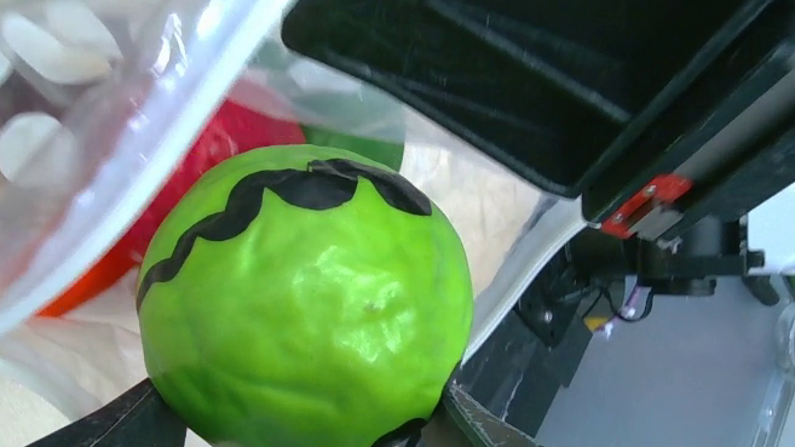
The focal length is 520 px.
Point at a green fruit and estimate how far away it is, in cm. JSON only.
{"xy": [305, 290], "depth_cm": 9.7}
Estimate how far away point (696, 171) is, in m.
0.10
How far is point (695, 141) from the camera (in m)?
0.10
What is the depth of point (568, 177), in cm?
11.9
